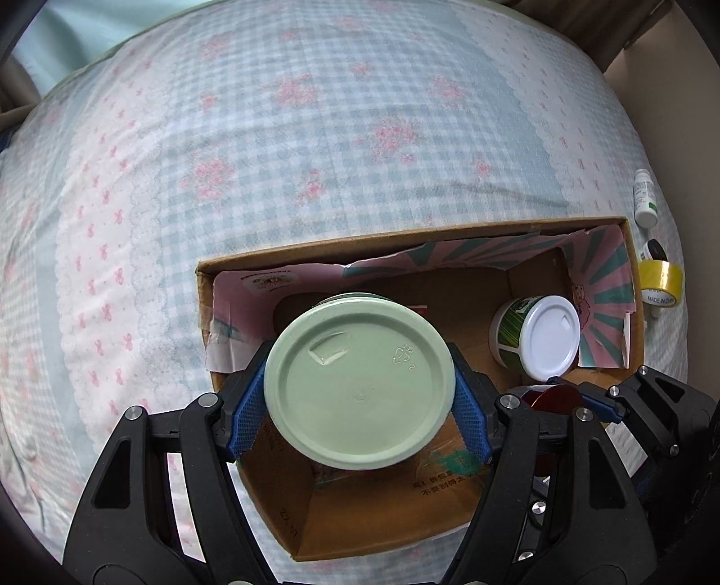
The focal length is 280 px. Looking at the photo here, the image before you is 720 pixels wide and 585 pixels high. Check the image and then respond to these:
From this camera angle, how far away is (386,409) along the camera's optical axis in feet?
0.297

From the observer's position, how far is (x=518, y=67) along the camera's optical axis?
0.926 ft

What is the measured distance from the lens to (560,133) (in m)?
0.272

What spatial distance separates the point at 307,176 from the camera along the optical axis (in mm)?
219

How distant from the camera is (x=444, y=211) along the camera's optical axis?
230mm

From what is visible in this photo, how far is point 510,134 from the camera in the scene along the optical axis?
0.257 meters

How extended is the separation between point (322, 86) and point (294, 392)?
10.79 inches

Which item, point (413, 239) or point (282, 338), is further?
point (413, 239)

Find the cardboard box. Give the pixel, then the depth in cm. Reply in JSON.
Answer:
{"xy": [405, 234], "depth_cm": 12.0}

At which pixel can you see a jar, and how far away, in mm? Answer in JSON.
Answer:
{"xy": [359, 385], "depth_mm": 91}

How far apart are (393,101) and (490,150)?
0.112 m

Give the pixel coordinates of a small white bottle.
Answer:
(645,198)

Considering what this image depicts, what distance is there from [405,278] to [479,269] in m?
0.069

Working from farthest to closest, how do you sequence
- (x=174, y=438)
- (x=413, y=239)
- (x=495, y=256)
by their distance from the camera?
1. (x=495, y=256)
2. (x=413, y=239)
3. (x=174, y=438)

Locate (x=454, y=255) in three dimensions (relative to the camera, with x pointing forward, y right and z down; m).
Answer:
(0.168, 0.059, -0.013)

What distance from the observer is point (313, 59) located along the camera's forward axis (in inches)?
9.30

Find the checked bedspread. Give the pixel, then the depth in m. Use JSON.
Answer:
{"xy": [270, 135], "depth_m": 0.220}

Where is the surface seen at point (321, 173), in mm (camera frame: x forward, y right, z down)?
(221, -33, -87)

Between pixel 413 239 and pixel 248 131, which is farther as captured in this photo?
pixel 248 131

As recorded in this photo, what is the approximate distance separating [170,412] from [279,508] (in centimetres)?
9.2

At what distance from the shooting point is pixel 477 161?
0.242m
